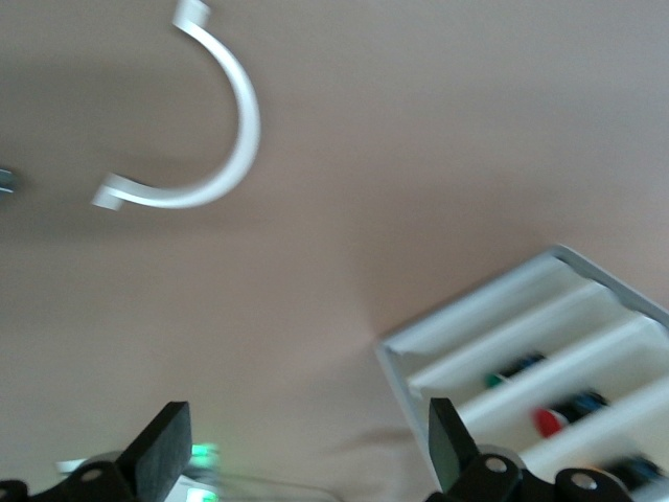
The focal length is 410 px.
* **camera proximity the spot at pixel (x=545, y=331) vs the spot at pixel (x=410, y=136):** The spot at pixel (x=410, y=136)
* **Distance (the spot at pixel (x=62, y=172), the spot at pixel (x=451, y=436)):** 392 mm
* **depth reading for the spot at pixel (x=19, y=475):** 533 mm
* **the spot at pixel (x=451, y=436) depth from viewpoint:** 120 mm
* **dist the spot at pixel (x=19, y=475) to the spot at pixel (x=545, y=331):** 699 mm
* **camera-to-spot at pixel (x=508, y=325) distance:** 470 mm
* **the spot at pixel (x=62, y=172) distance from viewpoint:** 361 mm
